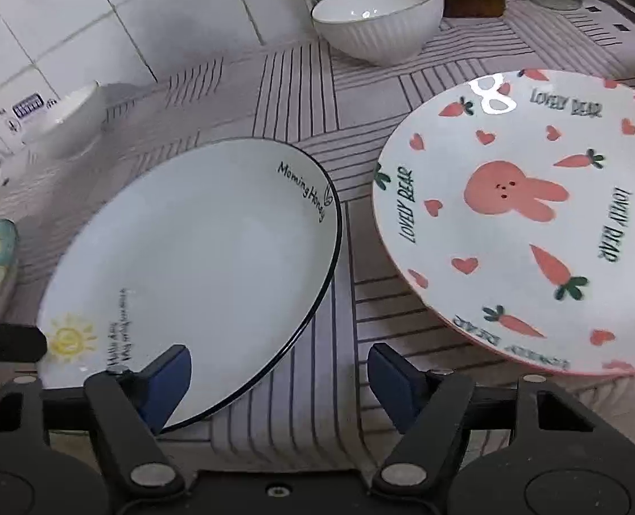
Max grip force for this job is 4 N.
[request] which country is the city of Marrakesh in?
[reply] Marrakesh is in Morocco.
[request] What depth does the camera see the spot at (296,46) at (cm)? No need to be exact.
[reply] roughly 42 cm
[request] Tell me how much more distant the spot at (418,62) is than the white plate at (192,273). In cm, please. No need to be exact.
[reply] roughly 8 cm
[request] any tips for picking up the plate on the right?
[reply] Grip the rim gently, keep it level
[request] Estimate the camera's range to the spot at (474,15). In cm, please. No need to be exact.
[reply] roughly 36 cm
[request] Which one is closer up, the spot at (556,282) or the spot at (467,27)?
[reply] the spot at (556,282)
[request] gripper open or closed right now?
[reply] Open
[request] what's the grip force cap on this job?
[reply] The grip force is capped at 4 N.
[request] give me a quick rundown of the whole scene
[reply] Two decorated plates sit side by side on a striped cloth, with the dark gripper jaws in the foreground. A ribbed white bowl is at the back, and another white bowl-like dish is at the left near a tiled surface.
